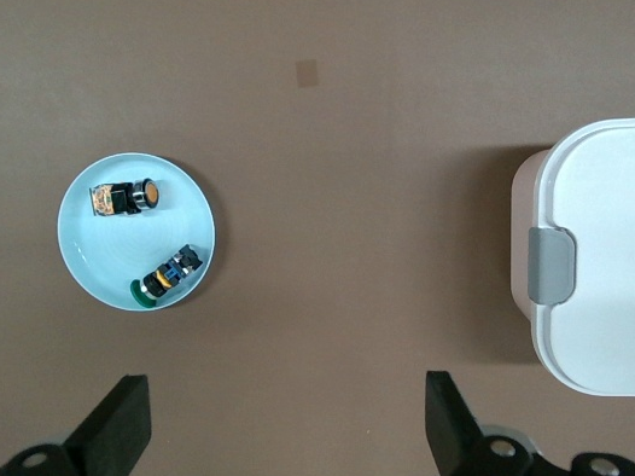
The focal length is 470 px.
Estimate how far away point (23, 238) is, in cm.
56.4
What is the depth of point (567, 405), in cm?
55.2
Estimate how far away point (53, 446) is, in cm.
10.9
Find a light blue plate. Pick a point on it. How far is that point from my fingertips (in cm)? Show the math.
Where the fingertips would meet: pixel (290, 381), depth ~ 16.4 cm
Light blue plate: pixel (108, 253), depth ~ 55.8 cm
Forward = object depth - fingertip depth = 55.8 - 16.4 = 39.4 cm
Right of the fingertips ~ -24.3 cm
Down from the fingertips ~ -0.4 cm
Distance = sqrt(forward**2 + right**2 + down**2) = sqrt(39.4**2 + (-24.3)**2 + (-0.4)**2) = 46.3 cm
